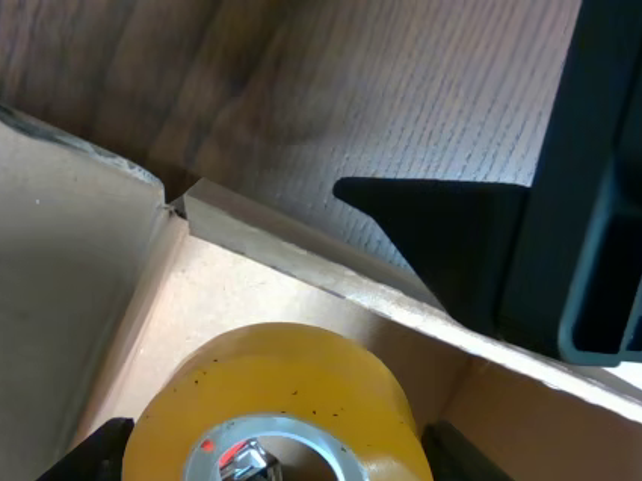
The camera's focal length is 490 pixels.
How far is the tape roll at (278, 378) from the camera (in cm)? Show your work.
Actual size ≈ 4.4 cm
Edge pixels: (133, 434), (416, 434)
Size in pixels = 416 - 133 = 283 px
Distance from the camera = focal length * actual size / size in pixels = 490 * 4.4 / 283 = 7.6 cm
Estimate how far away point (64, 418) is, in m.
0.090
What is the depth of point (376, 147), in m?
0.185
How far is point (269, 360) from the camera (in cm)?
7.7
